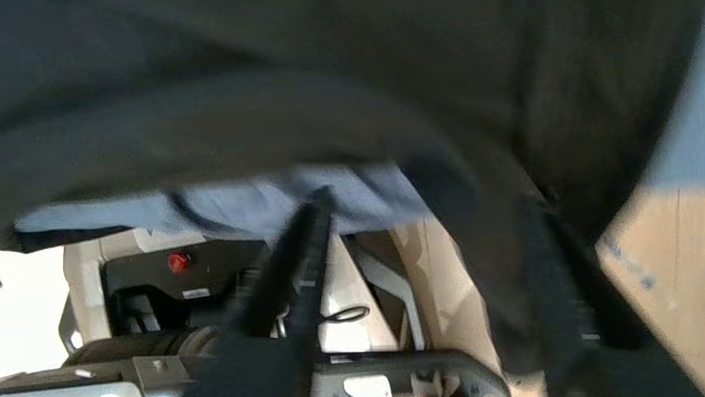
viewer distance to the spot at (686, 81): 16 cm
the spot at (686, 81) to the spot at (127, 158) straight line: 23 cm
the spot at (174, 111) distance to camera: 19 cm
the spot at (127, 158) camera distance: 21 cm
the spot at (688, 80) z distance from camera: 16 cm
measured depth of the spot at (703, 157): 18 cm
distance camera to the spot at (674, 216): 67 cm
est. distance the spot at (130, 264) to the spot at (688, 80): 68 cm
